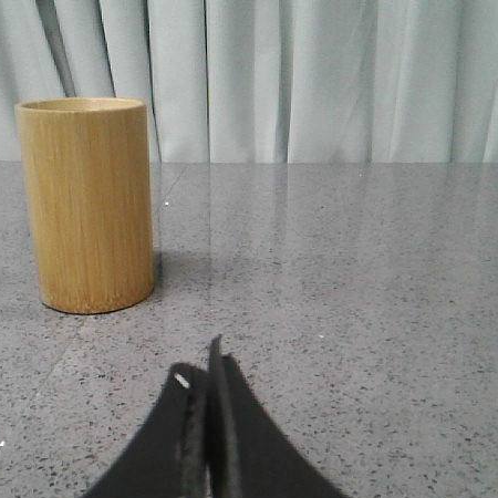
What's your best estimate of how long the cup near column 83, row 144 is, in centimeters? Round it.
The length of the cup near column 83, row 144 is about 15 cm.

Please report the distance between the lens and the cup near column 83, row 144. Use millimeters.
From where the picture was taken, the cup near column 83, row 144 is about 313 mm away.

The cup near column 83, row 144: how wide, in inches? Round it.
The cup near column 83, row 144 is approximately 3 in in width.

